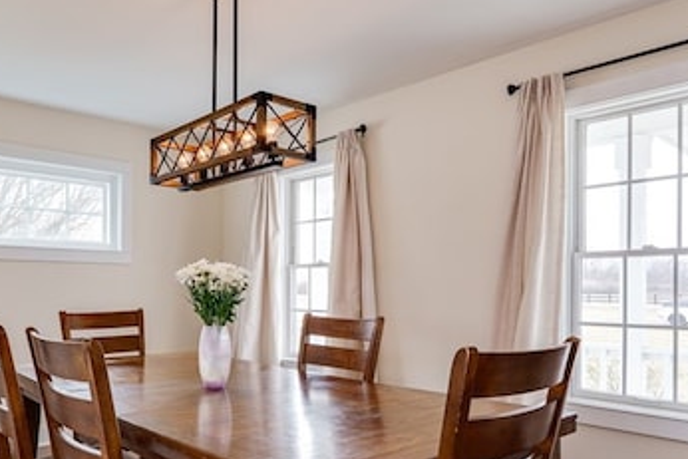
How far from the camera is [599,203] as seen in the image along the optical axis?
3.26 m

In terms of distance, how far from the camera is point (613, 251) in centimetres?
317

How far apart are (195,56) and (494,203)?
1.87 metres

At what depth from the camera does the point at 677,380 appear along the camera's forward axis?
2931 mm

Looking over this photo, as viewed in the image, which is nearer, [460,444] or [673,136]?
[460,444]

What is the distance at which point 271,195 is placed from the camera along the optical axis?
4654 mm

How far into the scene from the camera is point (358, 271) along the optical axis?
3.97 meters

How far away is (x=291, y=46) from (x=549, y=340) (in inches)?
80.8

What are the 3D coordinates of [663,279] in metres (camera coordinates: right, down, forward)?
(1.47, 0.25, 3.02)

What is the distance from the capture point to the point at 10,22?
2813 millimetres

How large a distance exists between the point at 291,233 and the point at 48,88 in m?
2.05

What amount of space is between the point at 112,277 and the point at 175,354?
1.68m

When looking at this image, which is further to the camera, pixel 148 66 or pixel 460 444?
pixel 148 66

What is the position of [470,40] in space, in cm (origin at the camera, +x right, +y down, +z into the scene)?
(64, -98, 337)

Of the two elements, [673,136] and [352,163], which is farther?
[352,163]

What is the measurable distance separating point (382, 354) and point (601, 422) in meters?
1.35

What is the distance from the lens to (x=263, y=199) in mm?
4689

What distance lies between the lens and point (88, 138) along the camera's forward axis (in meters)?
4.35

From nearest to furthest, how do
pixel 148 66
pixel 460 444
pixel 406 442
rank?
pixel 460 444 → pixel 406 442 → pixel 148 66

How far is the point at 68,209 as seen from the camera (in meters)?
4.28

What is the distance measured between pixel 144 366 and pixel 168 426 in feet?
3.81

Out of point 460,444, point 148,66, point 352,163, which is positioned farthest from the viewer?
point 352,163

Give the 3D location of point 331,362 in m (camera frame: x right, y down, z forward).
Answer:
(-0.07, 0.61, 2.63)
